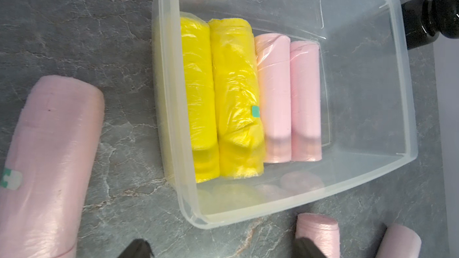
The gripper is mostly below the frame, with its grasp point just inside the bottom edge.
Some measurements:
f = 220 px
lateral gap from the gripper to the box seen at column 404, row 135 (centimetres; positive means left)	-23.8
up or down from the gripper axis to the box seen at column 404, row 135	down
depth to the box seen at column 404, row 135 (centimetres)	27.9
